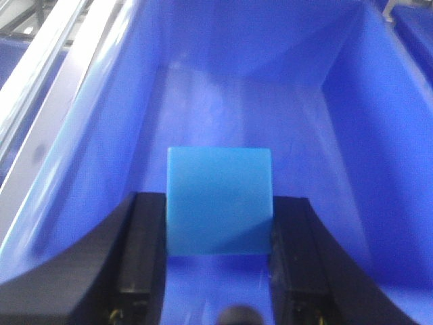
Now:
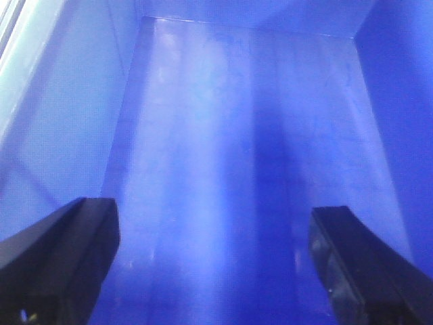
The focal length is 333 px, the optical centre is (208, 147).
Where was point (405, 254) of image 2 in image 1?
[361, 240]
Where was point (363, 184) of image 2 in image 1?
[328, 189]
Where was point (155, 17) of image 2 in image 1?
[168, 66]
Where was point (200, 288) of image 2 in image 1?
[201, 256]
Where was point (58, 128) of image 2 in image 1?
[110, 122]
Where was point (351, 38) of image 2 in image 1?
[319, 86]
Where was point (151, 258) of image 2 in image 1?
hidden
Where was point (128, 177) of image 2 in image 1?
[146, 177]
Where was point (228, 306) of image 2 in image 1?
[222, 270]
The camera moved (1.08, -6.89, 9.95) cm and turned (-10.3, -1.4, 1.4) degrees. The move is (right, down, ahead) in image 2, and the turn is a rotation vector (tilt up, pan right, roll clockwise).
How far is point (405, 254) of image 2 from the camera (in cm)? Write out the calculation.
Same point in image 1: (361, 240)
Lens distortion: small
Without the rotation = (361, 240) rotated by (10.3, 1.4, -1.4) degrees = (367, 175)
Parallax in y = 175 - 254 = -79 px
Pixels from centre = 175 - 147 = 28 px
Depth = (focal length * move down - pixels from centre * move ahead) / parallax = (333 * (-6.89) - 28 * 9.95) / (-79) = (-2294.37 - 278.6) / (-79) = -2572.97 / (-79) = 32.6 cm
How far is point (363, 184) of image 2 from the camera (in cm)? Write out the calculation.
Same point in image 1: (328, 189)
Lens distortion: small
Without the rotation = (328, 189) rotated by (10.3, 1.4, -1.4) degrees = (337, 126)
Parallax in y = 126 - 184 = -58 px
Pixels from centre = 126 - 147 = -21 px
Depth = (focal length * move down - pixels from centre * move ahead) / parallax = (333 * (-6.89) - (-21) * 9.95) / (-58) = (-2294.37 - (-208.95)) / (-58) = -2085.42 / (-58) = 36.0 cm
